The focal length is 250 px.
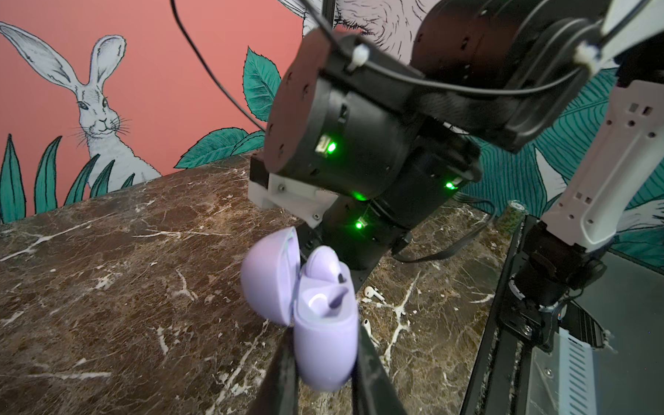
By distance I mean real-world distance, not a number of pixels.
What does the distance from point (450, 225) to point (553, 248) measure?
23.4 cm

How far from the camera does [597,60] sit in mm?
105

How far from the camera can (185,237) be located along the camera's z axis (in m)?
0.460

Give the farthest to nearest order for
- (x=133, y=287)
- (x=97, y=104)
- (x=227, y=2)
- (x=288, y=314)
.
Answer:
(x=227, y=2) → (x=97, y=104) → (x=133, y=287) → (x=288, y=314)

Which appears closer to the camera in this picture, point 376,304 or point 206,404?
point 206,404

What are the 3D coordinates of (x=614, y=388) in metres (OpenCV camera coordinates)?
(0.381, 0.229, 0.356)

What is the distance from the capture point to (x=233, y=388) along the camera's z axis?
0.293 m

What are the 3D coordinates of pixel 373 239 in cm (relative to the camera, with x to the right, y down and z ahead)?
(2.8, 2.1, 17.6)

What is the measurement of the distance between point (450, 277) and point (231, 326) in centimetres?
38.0

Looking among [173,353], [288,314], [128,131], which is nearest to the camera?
[288,314]

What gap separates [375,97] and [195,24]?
26.67 inches

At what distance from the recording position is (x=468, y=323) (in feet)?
1.321

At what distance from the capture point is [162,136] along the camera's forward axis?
0.605 metres

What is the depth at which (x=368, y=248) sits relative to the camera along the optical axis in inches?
7.14

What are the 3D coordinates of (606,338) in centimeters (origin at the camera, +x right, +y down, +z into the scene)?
(43.2, 19.3, 41.2)

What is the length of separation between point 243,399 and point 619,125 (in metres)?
0.494

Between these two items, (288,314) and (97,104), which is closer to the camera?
(288,314)

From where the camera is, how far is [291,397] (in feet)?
0.226

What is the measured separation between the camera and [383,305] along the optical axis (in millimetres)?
406

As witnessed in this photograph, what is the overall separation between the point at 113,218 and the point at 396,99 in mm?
581

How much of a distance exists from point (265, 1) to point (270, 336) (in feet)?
2.574

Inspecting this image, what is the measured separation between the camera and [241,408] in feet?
0.918

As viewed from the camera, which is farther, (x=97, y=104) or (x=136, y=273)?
(x=97, y=104)
